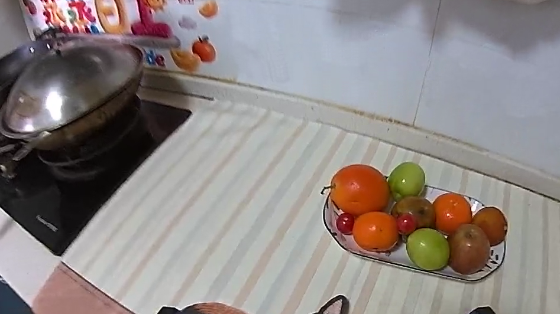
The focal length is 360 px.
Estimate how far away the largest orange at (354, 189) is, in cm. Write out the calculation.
Real size ≈ 8.2 cm
Edge pixels: (330, 196), (387, 182)
Size in pixels = √((387 − 330)² + (196 − 182)²) = 59 px
Distance = focal length × real size ÷ size in pixels = 360 × 8.2 ÷ 59 = 50.0 cm
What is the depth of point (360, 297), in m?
0.464
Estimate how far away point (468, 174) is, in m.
0.623
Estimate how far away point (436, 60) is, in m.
0.523
